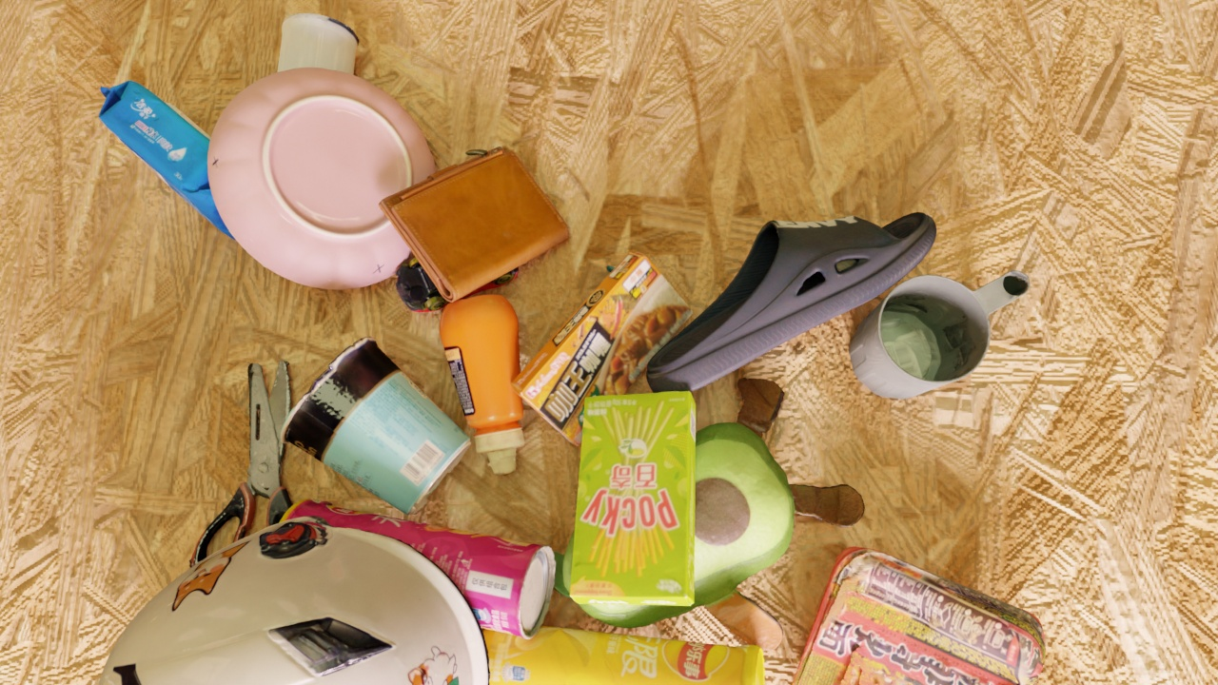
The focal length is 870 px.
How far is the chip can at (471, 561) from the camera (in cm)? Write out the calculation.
Edge pixels: (281, 521), (555, 575)
Actual size across the line of sight ≈ 21.5 cm
Size in the image = sqrt((555 - 281)^2 + (575 - 521)^2) = 279 px
Distance from the camera = focal length * actual size / size in the image = 870 * 21.5 / 279 = 67.0 cm
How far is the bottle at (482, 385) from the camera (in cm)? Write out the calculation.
Edge pixels: (484, 293), (495, 474)
Actual size across the line of sight ≈ 15.1 cm
Size in the image = sqrt((495 - 484)^2 + (474 - 293)^2) = 181 px
Distance from the camera = focal length * actual size / size in the image = 870 * 15.1 / 181 = 72.6 cm
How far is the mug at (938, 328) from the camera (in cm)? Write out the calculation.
Edge pixels: (1014, 271), (887, 398)
Actual size across the line of sight ≈ 14.4 cm
Size in the image = sqrt((1014 - 887)^2 + (398 - 271)^2) = 180 px
Distance from the camera = focal length * actual size / size in the image = 870 * 14.4 / 180 = 69.6 cm
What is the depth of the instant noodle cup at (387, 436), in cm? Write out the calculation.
Edge pixels: (315, 381), (437, 485)
Actual size across the line of sight ≈ 13.0 cm
Size in the image = sqrt((437 - 315)^2 + (485 - 381)^2) = 160 px
Distance from the camera = focal length * actual size / size in the image = 870 * 13.0 / 160 = 70.7 cm
